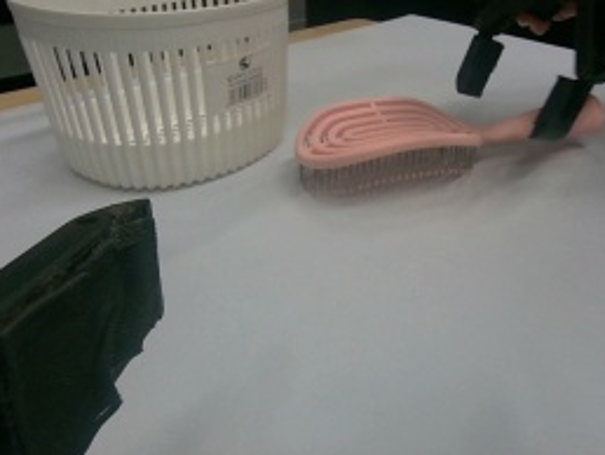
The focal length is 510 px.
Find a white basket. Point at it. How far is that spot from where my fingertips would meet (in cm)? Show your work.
Where the fingertips would meet: pixel (404, 236), depth ≈ 11.4 cm
White basket: pixel (155, 48), depth ≈ 25.2 cm
Ahead = object depth − fingertip depth = 25.2 − 11.4 = 13.8 cm
Right of the fingertips ≈ -11.1 cm
Down from the fingertips ≈ -8.4 cm
Total distance = √(ahead² + right² + down²) = √(13.8² + (-11.1)² + (-8.4)²) = 19.6 cm
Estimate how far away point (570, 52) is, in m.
0.60
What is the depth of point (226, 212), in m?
0.28
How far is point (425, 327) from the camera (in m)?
0.22
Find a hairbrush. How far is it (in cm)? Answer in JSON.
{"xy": [376, 144], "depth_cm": 30.5}
